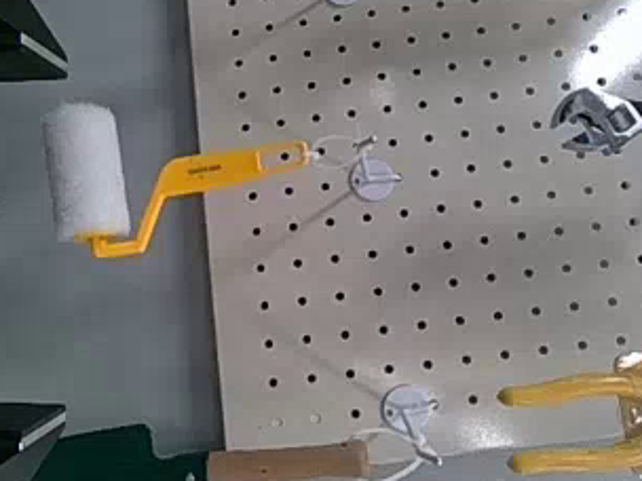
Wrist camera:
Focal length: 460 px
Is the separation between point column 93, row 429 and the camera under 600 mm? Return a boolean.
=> true
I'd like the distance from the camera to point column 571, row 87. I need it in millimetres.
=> 381 mm
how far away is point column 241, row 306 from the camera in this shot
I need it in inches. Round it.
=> 14 in
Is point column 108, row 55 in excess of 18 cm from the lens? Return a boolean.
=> true
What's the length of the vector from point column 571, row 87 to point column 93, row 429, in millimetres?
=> 477 mm
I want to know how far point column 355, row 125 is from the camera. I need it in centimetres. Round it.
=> 37 cm
